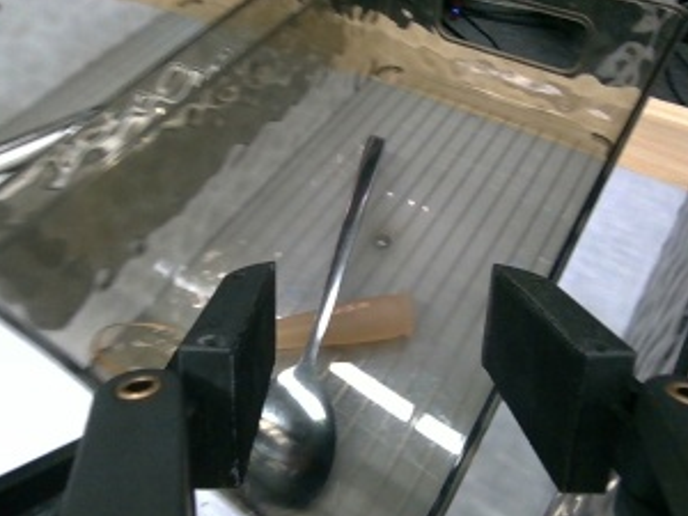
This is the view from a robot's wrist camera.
Depth estimate for the surface at x=368, y=79, please. I need it in cm. Roughly is fine. Answer: 32
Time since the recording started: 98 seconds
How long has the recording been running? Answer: It has been running for 98 seconds.
how far away is the surface at x=430, y=37 from the camera in this shot
I need it in cm. Roughly is fine. Answer: 29
Who is nearer to the camera, the surface at x=640, y=216 or the surface at x=313, y=113? Answer: surface at x=640, y=216
Compute the depth of the spot seen at x=352, y=324 in camera coordinates. I need it in cm. Roughly is fine. Answer: 21
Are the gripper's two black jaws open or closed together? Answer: The two jaws are open, with a gap between them.
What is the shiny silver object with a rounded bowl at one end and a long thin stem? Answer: It is a metal spoon.
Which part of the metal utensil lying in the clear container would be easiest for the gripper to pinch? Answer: Its thin handle.
